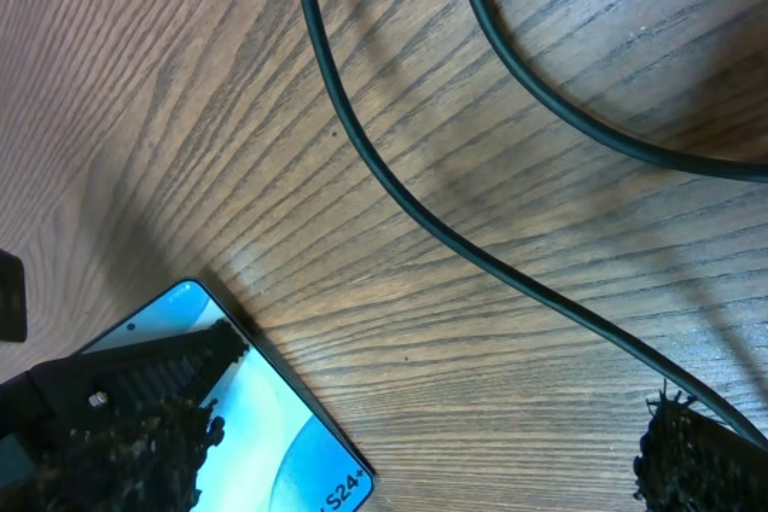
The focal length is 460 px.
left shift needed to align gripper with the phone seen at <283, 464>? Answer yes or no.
yes
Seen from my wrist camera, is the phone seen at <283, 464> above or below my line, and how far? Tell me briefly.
Looks like 132mm down.
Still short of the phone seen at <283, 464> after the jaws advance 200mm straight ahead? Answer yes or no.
no
